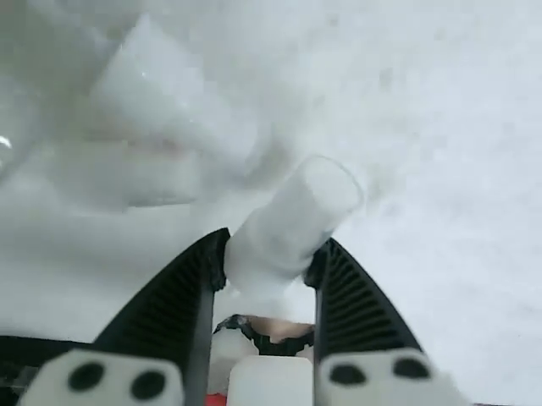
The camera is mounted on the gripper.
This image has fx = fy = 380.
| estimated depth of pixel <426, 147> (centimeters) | 12.4 |
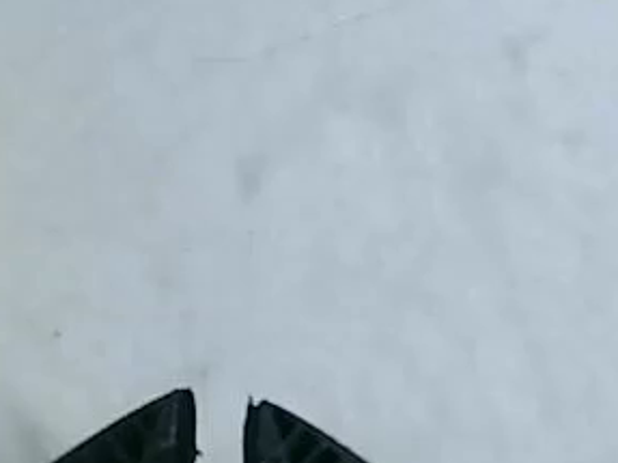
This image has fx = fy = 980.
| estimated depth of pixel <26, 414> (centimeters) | 18.2 |
